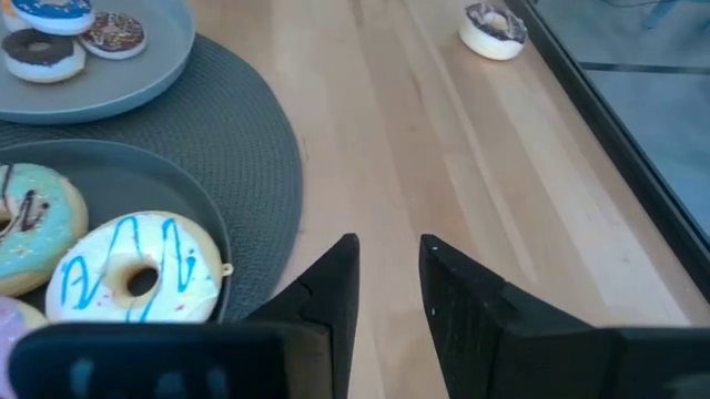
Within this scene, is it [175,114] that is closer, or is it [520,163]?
[175,114]

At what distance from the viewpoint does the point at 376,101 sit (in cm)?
34.6

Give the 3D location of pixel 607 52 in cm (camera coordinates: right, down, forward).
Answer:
(176.0, -103.0, 247.8)

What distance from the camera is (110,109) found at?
260 millimetres

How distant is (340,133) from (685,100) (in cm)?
299.7

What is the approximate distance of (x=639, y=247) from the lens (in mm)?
309

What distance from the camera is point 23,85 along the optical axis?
0.888ft

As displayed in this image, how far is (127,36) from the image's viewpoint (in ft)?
0.983

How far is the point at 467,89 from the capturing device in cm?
38.5

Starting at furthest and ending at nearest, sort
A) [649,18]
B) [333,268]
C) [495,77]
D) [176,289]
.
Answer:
[649,18]
[495,77]
[176,289]
[333,268]

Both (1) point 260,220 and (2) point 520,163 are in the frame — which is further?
(2) point 520,163

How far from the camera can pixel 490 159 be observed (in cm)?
33.4

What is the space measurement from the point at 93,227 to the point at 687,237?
1.511 feet

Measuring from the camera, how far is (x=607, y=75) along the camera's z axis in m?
2.306

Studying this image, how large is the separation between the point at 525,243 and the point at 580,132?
178mm

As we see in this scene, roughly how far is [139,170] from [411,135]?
220 mm

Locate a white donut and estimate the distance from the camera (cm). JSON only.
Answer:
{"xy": [134, 278], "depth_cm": 20.2}

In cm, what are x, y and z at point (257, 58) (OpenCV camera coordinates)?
(-9.5, -13.8, 34.7)
